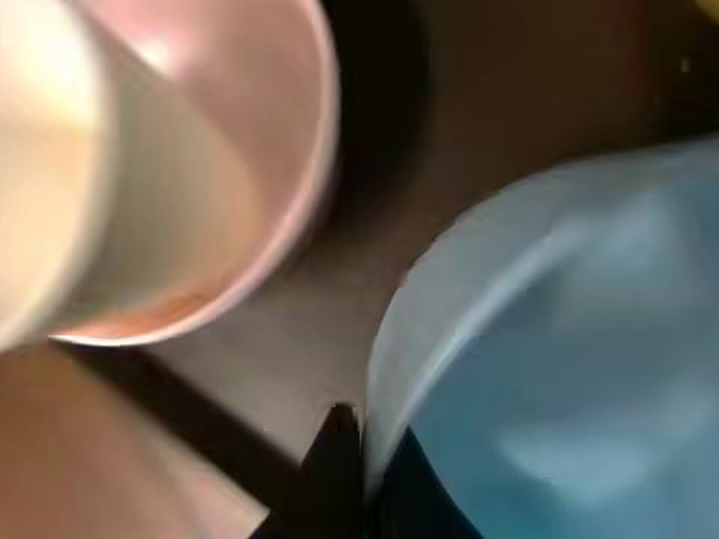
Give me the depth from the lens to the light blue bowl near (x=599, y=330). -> 5.0 in
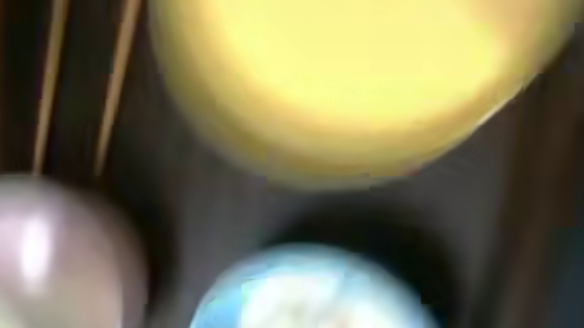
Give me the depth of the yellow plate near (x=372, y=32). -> 9.9 in
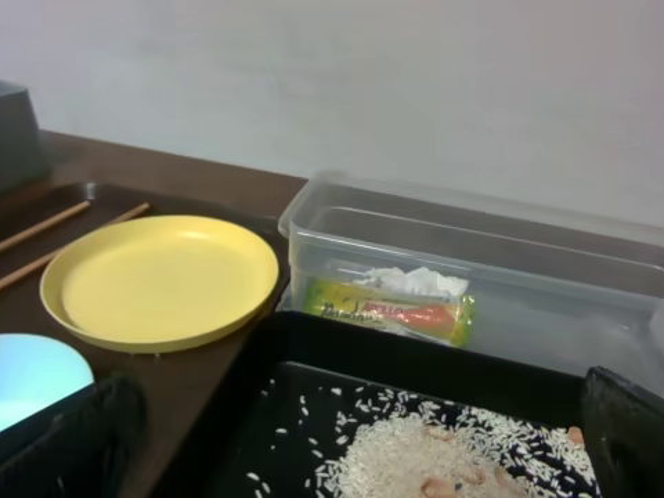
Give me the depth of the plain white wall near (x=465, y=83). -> 20.7 in
